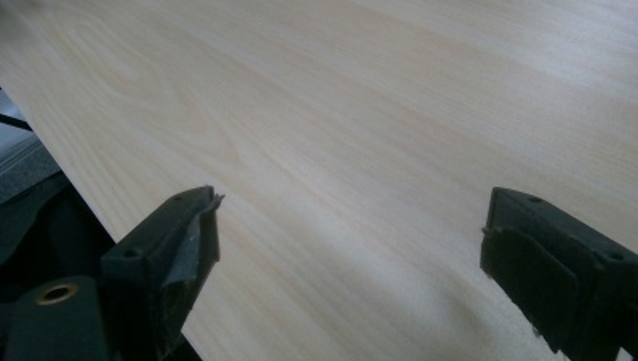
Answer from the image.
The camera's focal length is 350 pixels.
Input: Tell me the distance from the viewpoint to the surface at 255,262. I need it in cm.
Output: 13.8 cm
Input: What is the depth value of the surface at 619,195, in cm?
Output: 13.1 cm
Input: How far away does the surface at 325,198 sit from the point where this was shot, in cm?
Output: 14.8 cm
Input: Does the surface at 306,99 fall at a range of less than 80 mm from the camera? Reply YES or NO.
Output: NO
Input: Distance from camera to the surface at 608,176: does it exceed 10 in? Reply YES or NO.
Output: NO
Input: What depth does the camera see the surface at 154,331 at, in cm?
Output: 6.4 cm
